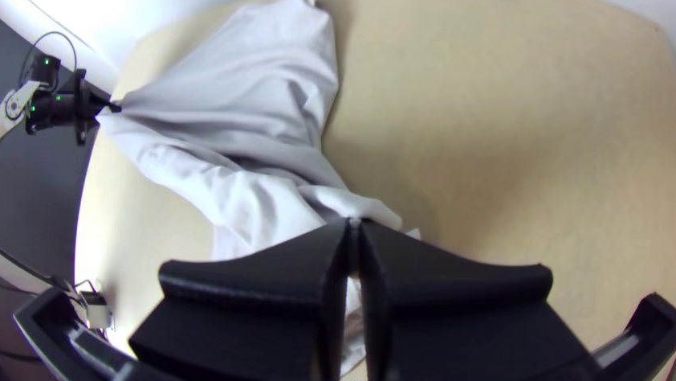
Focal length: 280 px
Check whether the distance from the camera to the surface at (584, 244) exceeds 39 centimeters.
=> No
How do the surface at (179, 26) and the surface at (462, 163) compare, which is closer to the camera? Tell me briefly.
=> Going with the surface at (462, 163).
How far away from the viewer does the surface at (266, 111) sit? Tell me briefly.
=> Depth: 29.5 centimeters.
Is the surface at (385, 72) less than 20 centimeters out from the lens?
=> No
